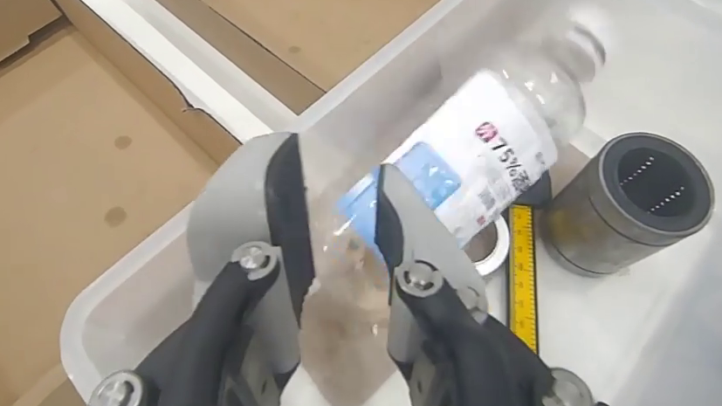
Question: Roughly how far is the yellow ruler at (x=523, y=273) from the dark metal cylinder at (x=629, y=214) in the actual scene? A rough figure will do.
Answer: 71 mm

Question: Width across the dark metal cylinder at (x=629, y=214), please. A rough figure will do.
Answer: 51 mm

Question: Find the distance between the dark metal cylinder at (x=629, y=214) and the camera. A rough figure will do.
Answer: 171 mm

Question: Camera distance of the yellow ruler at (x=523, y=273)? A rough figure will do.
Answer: 227 mm

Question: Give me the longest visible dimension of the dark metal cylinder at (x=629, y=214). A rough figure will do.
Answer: 82 mm

